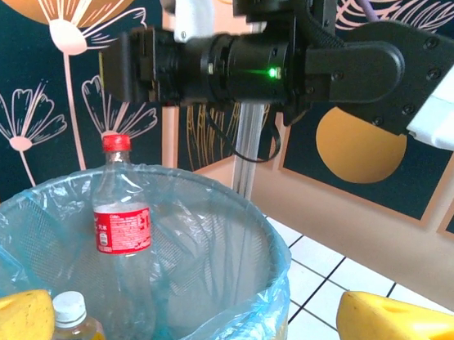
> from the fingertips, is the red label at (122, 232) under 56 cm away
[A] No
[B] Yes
B
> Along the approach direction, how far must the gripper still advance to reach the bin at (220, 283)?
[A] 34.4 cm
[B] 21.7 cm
B
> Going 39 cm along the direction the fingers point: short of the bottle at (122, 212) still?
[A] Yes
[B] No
B
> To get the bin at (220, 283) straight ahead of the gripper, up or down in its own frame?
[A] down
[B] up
A
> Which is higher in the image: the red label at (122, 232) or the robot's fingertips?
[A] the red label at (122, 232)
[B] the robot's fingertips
A
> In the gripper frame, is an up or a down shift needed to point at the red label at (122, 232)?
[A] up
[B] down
B
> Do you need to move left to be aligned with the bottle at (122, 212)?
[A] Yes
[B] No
A
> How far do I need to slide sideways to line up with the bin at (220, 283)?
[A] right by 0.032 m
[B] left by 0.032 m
A
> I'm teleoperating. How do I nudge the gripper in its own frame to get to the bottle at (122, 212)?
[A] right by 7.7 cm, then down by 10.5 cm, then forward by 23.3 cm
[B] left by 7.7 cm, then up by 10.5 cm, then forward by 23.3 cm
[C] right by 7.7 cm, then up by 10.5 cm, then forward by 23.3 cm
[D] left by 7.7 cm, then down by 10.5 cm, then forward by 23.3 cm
D
